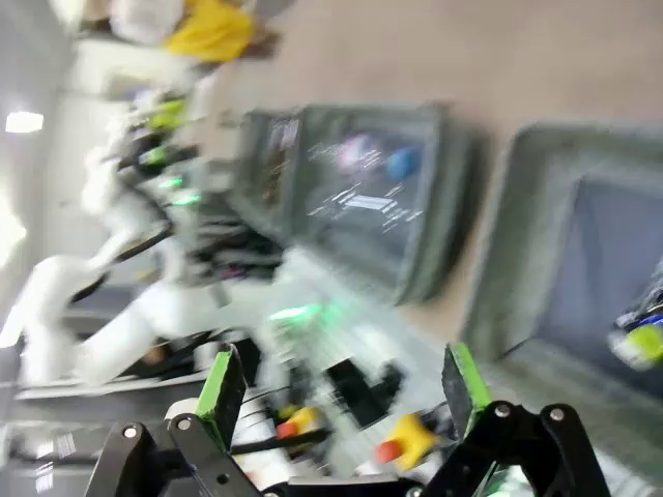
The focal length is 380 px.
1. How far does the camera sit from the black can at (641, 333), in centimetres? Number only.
20.4
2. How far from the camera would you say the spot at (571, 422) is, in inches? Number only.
3.3
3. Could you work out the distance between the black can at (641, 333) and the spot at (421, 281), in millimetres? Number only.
234
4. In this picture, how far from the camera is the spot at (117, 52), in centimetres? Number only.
418.8
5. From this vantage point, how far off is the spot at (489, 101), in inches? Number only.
15.3
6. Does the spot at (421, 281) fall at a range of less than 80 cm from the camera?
yes
